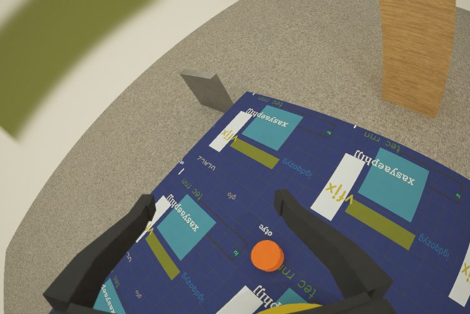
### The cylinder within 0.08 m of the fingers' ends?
No

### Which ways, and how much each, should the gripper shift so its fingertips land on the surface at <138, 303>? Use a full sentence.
Measured from the fingertips in the gripper frame, the surface at <138, 303> lies 0.156 m left, 0.314 m down and 0.100 m forward.

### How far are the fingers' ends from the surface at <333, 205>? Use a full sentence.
The gap from the gripper tips to the surface at <333, 205> is around 0.244 m.

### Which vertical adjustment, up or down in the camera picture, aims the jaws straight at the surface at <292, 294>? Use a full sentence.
To aim directly at the surface at <292, 294>, the end effector must shift, in its own camera frame, down.

